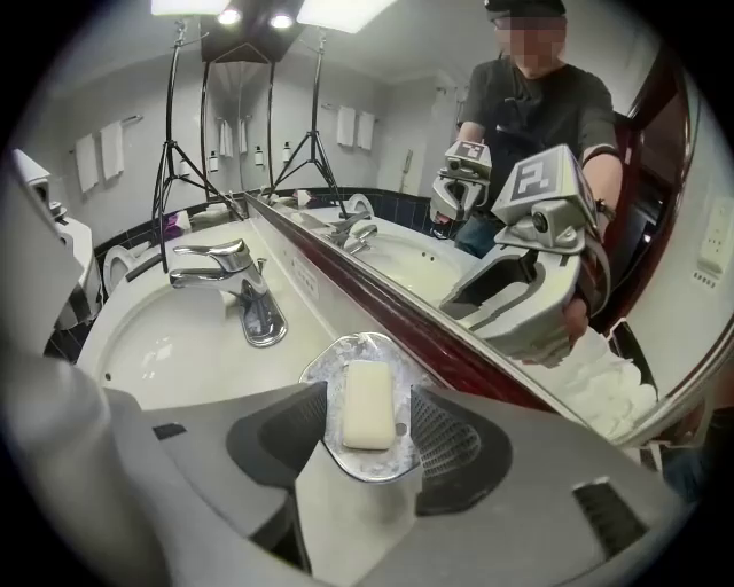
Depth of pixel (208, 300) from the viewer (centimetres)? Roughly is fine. Approximately 29 centimetres.
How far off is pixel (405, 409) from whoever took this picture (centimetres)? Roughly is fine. About 10 centimetres from the camera.
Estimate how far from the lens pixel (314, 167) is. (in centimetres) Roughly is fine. Pixel (314, 167) sits about 126 centimetres away.
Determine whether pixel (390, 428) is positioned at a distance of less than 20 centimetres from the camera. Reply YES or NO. YES
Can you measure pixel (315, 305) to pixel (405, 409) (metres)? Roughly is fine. That's roughly 0.22 metres.
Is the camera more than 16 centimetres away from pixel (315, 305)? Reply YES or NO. YES
